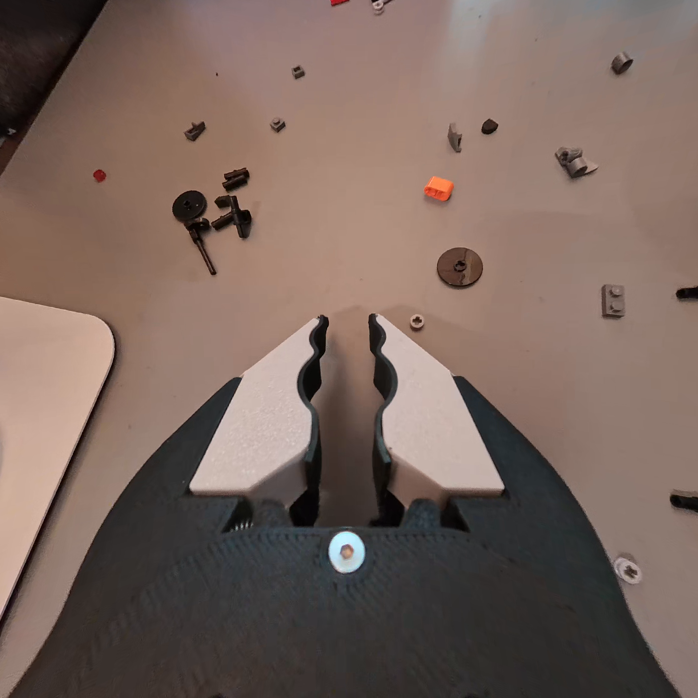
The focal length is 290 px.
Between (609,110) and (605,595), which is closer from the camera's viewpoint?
(605,595)

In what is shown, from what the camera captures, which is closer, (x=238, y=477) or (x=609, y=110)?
(x=238, y=477)

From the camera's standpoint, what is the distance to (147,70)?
0.25 metres

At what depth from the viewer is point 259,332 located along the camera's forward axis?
0.17 m

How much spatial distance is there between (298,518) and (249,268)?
143 millimetres

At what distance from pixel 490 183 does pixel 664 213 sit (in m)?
0.09

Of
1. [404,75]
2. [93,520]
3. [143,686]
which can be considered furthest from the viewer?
[404,75]

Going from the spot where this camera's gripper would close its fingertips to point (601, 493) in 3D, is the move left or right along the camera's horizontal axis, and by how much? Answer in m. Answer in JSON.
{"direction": "right", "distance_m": 0.108}

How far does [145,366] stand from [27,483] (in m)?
0.09

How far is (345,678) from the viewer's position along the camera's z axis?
3.7cm

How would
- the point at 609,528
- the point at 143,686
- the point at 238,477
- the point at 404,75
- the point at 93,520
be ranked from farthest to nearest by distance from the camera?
the point at 404,75 → the point at 93,520 → the point at 609,528 → the point at 238,477 → the point at 143,686

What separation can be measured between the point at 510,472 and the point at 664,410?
0.12 m

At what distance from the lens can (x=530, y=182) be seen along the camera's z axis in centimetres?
17.1

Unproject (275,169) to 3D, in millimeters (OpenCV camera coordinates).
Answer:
(-50, -123, 201)

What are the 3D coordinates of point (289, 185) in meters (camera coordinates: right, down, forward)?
(-0.040, -0.109, 0.195)

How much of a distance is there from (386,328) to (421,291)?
0.181 ft

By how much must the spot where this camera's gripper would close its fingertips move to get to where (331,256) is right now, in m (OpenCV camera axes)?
(-0.011, -0.040, 0.025)

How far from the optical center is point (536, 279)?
6.10 inches

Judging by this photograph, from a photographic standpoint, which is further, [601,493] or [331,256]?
[331,256]

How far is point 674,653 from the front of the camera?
109mm

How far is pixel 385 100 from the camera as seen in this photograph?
0.667 ft

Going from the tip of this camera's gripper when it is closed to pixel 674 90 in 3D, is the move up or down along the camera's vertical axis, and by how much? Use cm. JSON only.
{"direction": "up", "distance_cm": 13.7}

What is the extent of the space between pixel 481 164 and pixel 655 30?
0.479 ft

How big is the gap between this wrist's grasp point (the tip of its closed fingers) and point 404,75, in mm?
190

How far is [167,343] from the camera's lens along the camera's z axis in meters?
0.18

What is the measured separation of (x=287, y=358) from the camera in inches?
4.01

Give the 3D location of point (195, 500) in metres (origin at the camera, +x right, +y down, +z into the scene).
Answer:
(-0.032, 0.032, 0.061)
